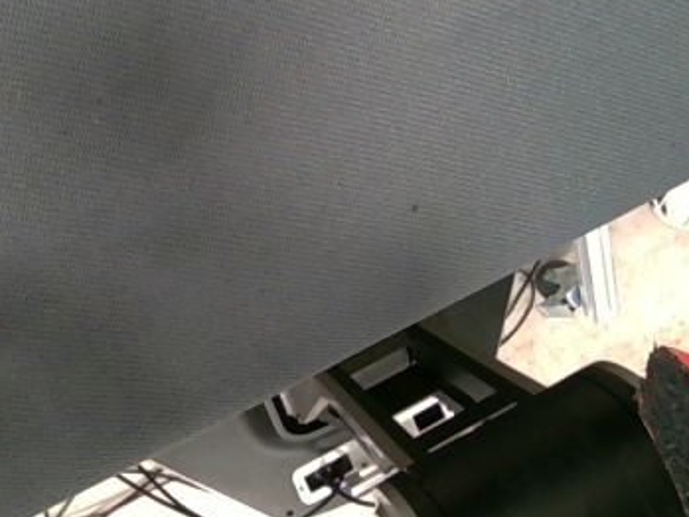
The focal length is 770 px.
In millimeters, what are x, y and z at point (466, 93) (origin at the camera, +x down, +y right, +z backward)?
(-34, 25, -158)

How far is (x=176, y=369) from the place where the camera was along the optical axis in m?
0.15

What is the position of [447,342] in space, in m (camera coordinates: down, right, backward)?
(0.070, 0.085, -0.683)

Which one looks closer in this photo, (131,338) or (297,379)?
(131,338)

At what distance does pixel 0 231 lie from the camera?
12.8 centimetres

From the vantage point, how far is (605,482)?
44.9cm

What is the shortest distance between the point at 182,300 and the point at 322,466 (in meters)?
0.79

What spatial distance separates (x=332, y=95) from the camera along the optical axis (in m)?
0.14

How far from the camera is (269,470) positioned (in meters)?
0.88

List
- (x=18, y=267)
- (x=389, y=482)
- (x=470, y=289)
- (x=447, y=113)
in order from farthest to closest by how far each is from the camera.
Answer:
(x=389, y=482) > (x=470, y=289) > (x=447, y=113) > (x=18, y=267)

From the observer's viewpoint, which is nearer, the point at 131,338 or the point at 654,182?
the point at 131,338

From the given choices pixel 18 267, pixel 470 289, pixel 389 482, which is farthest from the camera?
pixel 389 482

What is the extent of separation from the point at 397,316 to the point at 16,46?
3.81 inches

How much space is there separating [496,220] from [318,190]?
0.144ft

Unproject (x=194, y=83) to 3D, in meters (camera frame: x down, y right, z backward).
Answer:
(-0.031, -0.027, -0.133)

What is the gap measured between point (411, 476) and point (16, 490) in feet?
1.15

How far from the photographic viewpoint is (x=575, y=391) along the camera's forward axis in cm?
48.9

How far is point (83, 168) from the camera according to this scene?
0.13 m

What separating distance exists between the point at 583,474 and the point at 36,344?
37.6 cm

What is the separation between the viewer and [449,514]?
0.44m

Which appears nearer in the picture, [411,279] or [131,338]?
[131,338]

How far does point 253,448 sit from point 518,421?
44.1 centimetres

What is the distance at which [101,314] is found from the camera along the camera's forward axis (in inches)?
5.61
